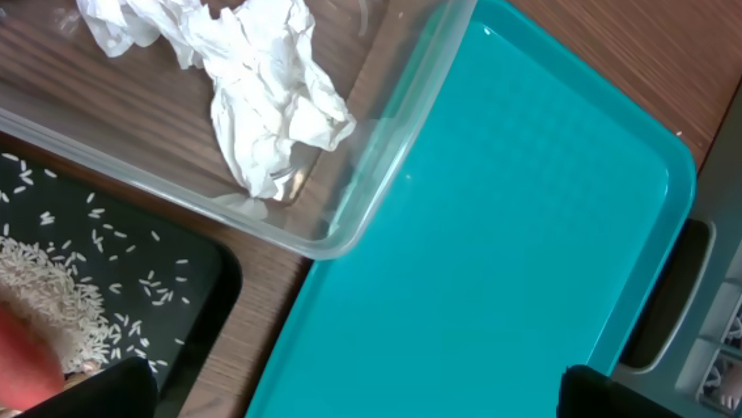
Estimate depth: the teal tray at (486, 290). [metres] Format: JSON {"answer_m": 0.345}
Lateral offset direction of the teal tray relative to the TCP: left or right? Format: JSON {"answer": "right"}
